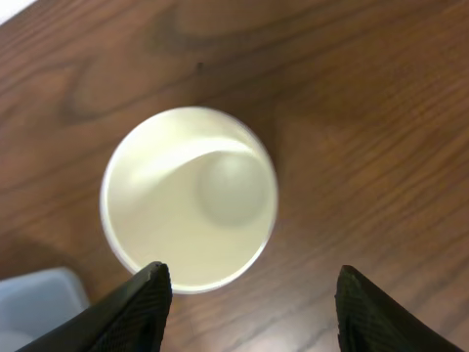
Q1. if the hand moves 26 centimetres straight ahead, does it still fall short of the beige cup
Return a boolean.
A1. False

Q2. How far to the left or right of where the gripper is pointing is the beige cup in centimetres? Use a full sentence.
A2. Lining my fingers up with the beige cup takes a sideways move of 3.8 centimetres to the left.

